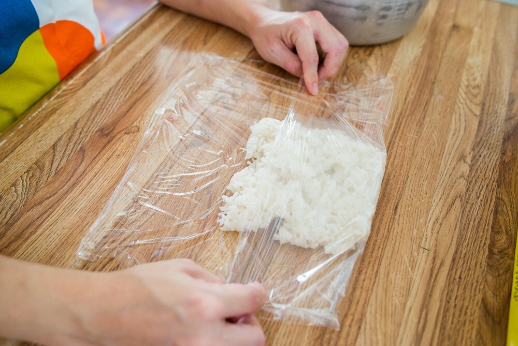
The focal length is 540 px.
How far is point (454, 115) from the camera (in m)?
0.646
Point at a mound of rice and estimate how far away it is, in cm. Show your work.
Pixel: (305, 186)
Edge pixels: (229, 184), (378, 189)
Span in the image = √((378 − 229)² + (189 − 184)²) = 149 px
True span ≈ 15.2 cm
Distance from the camera = focal length × true span ÷ span in the image = 540 × 15.2 ÷ 149 = 55.1 cm
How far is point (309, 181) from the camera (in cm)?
55.3
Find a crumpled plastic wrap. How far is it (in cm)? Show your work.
Pixel: (267, 187)
Edge pixels: (93, 224), (383, 164)
Span in the image = √((383 − 93)² + (224 − 164)²) = 296 px
True span ≈ 30.6 cm
Distance from the camera = focal length × true span ÷ span in the image = 540 × 30.6 ÷ 296 = 55.8 cm
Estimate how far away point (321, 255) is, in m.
0.523
